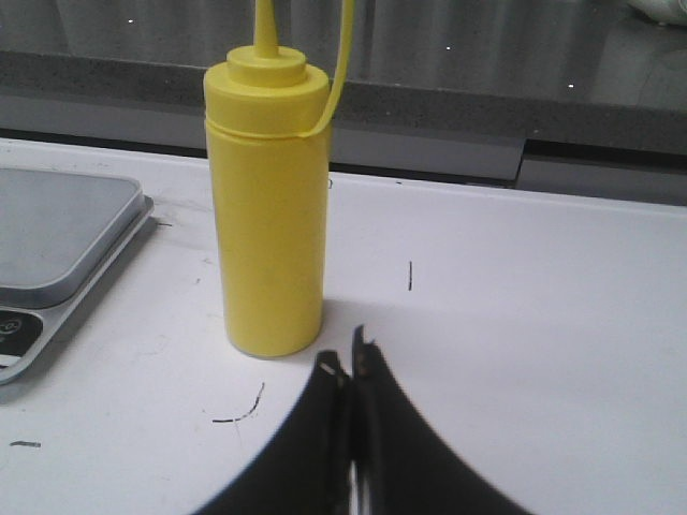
Looking through the camera, the seasoning bottle at pixel (269,203) is about 26.1cm away.
From the viewpoint of this photo, pixel (402,106) is 49.4cm away.
Taking depth into account, pixel (495,101) and pixel (402,106) are 8.4cm apart.
